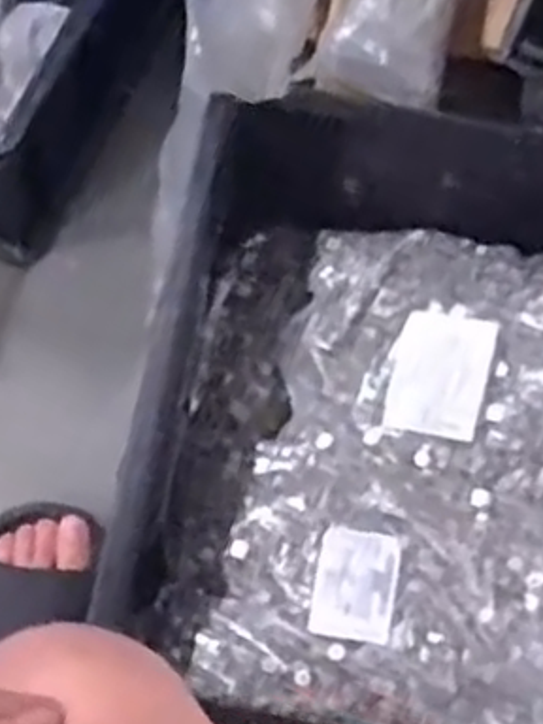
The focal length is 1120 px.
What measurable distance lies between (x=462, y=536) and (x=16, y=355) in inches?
16.12

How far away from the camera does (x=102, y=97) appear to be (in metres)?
0.901

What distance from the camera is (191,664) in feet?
1.859

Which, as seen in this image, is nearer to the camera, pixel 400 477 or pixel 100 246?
pixel 400 477

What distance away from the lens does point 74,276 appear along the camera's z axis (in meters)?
0.861

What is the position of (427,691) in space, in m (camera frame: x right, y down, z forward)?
(0.079, 0.167, 0.565)

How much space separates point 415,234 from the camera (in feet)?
2.281

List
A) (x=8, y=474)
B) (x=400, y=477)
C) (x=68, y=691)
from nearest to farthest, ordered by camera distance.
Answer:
(x=68, y=691)
(x=400, y=477)
(x=8, y=474)

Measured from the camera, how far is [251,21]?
2.831 feet

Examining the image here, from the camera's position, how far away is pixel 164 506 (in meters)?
0.634

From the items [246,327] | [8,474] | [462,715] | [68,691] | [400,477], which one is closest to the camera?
[68,691]

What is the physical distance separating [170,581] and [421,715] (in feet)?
0.491

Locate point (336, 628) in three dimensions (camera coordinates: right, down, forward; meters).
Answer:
(0.034, 0.138, 0.576)

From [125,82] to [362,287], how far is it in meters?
0.323

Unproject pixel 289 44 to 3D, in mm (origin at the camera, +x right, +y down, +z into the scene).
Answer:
(11, -229, 865)

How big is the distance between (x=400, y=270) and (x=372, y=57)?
0.634 feet

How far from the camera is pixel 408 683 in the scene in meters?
0.565

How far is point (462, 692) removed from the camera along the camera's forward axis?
1.864ft

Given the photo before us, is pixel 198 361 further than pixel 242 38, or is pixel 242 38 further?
pixel 242 38

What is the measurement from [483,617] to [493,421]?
115mm

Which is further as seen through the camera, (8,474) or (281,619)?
(8,474)

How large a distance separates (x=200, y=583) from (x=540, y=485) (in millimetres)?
196

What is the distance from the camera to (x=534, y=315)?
67.4cm
